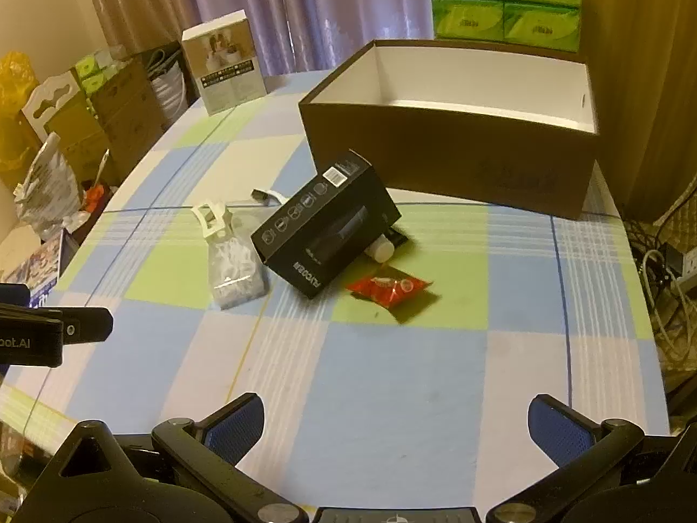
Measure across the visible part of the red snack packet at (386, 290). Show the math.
Physical size ≈ 3.7 cm
Endpoints: (381, 305), (395, 268)
Size in the image = √((395 - 381)² + (305 - 268)²) = 40 px
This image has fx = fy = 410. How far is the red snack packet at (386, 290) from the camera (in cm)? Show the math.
Depth = focal length · physical size / size in the image = 410 · 3.7 / 40 = 37.9 cm
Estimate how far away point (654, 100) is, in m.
0.682
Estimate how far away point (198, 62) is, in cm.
60.9
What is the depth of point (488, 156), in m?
0.403
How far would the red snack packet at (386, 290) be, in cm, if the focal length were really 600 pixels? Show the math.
Depth = focal length · physical size / size in the image = 600 · 3.7 / 40 = 55.5 cm
